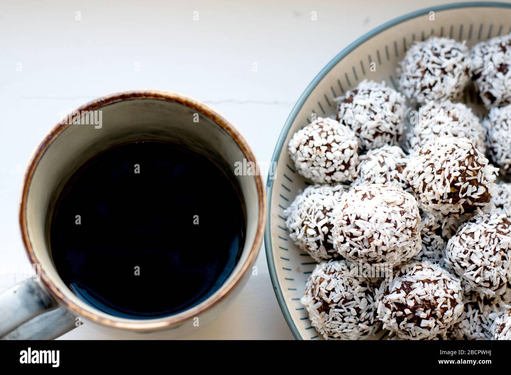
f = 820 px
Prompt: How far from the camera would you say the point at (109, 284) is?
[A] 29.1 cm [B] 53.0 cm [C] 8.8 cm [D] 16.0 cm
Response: A

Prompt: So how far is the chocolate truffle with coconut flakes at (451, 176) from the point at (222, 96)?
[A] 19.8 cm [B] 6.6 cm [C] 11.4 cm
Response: C

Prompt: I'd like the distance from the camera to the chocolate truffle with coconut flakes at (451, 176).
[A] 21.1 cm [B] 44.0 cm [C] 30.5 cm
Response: C

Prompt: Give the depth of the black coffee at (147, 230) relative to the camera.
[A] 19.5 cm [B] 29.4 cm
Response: B

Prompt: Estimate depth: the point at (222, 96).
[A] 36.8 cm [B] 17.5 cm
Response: A

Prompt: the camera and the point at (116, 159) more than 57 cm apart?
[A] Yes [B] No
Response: B

